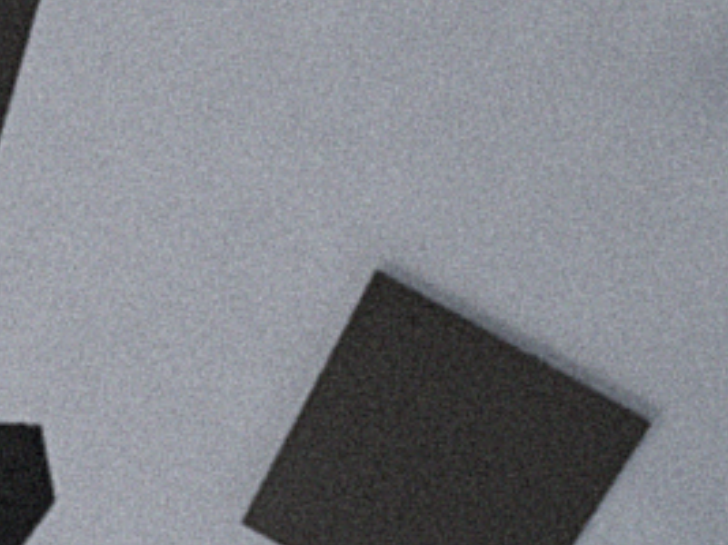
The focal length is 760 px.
Determine whether point column 516, row 260 is located at a distance greater than 0.3 metres from the camera. Reply YES or NO. Answer: NO
Determine whether point column 713, row 31 is located at a distance greater than 0.3 metres from the camera. Reply YES or NO. Answer: NO
Determine whether the tile at column 443, row 467 is located at a distance greater than 0.5 metres from the camera. Reply YES or NO. Answer: NO
Determine whether point column 473, row 74 is located at a distance greater than 0.1 metres from the camera. Reply YES or NO. Answer: YES
Determine whether point column 666, row 453 is located at a distance greater than 0.16 metres from the camera. Reply YES or NO. Answer: YES
Determine whether point column 663, row 290 is located at a distance greater than 0.1 metres from the camera. Reply YES or NO. Answer: YES
how far away is point column 593, row 197 from the camera in this shot Answer: I'd say 0.210 metres.
For this image, determine the depth of point column 560, row 143. Answer: I'd estimate 0.210 metres.
